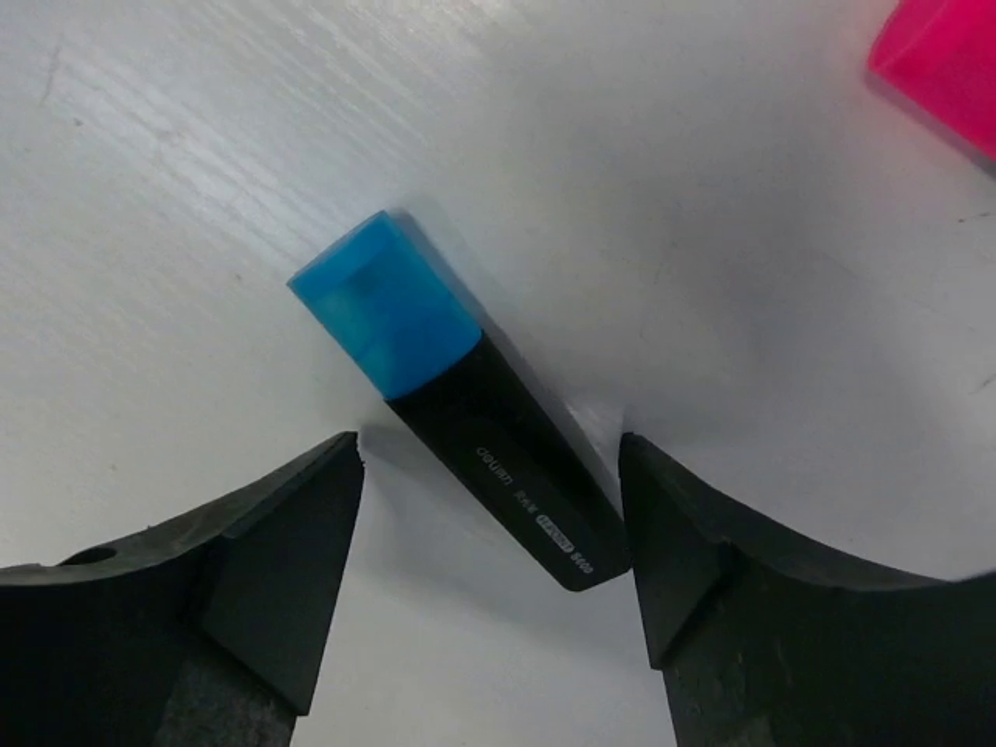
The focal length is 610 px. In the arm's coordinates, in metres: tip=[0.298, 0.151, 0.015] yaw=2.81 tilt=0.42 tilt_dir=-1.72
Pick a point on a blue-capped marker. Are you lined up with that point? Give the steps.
Blue-capped marker: at (371, 291)
Where the gripper would land: (487, 447)
Error right in the image ≈ -0.020 m
Error up in the image ≈ 0.045 m
Image right, in the arm's axes = (cos(yaw), sin(yaw)) = (cos(2.81), sin(2.81)) = (-0.946, 0.326)
Image up, in the arm's axes = (-sin(yaw), cos(yaw)) = (-0.326, -0.946)
Move = error right × image right + error up × image up = -0.020 × (-0.946, 0.326) + 0.045 × (-0.326, -0.946) = (0.004, -0.049) m
New position = tip + move = (0.298, 0.151) + (0.004, -0.049) = (0.302, 0.102) m
Length of the move = √(0.004² + (-0.049)²) = 0.049 m
Lined up (within 0.02 m)? 0.049 ≥ 0.02, so no
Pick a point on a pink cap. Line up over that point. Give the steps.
Pink cap: at (936, 47)
Where the gripper would land: (487, 447)
Error right in the image ≈ 0.074 m
Error up in the image ≈ 0.087 m
Image right, in the arm's axes = (cos(yaw), sin(yaw)) = (cos(2.81), sin(2.81)) = (-0.946, 0.326)
Image up, in the arm's axes = (-sin(yaw), cos(yaw)) = (-0.326, -0.946)
Move = error right × image right + error up × image up = 0.074 × (-0.946, 0.326) + 0.087 × (-0.326, -0.946) = (-0.098, -0.058) m
New position = tip + move = (0.298, 0.151) + (-0.098, -0.058) = (0.200, 0.093) m
Length of the move = √((-0.098)² + (-0.058)²) = 0.114 m
Lined up already (within 0.02 m)? 0.114 ≥ 0.02, so no
